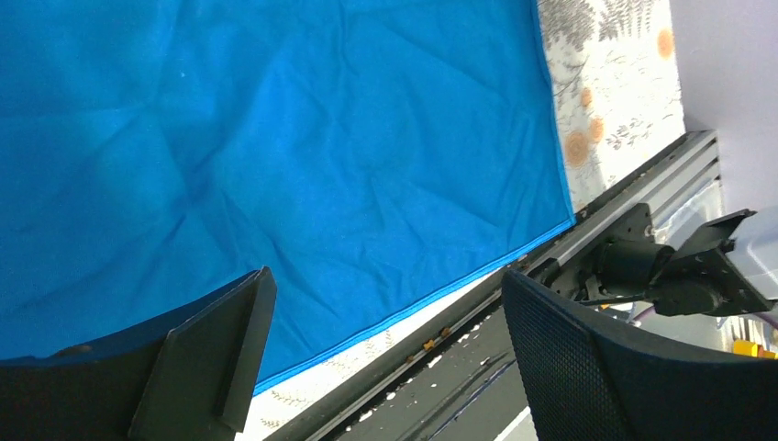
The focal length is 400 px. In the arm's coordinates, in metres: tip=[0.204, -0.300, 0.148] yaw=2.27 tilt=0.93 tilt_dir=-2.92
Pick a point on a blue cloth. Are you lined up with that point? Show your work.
Blue cloth: at (312, 138)
Where the gripper would land if it went straight down: (281, 239)
Gap right in the image ≈ 0.022 m
Gap up in the image ≈ 0.069 m
Image right, in the arm's axes = (cos(yaw), sin(yaw)) = (cos(2.27), sin(2.27)) = (-0.644, 0.765)
Image up, in the arm's axes = (-sin(yaw), cos(yaw)) = (-0.765, -0.644)
Move = gap right × image right + gap up × image up = 0.022 × (-0.644, 0.765) + 0.069 × (-0.765, -0.644) = (-0.067, -0.028) m
Goal = tip + move = (0.204, -0.300) + (-0.067, -0.028) = (0.137, -0.328) m
Distance to move = √((-0.067)² + (-0.028)²) = 0.073 m
Lined up (within 0.02 m)? 0.073 ≥ 0.02, so no
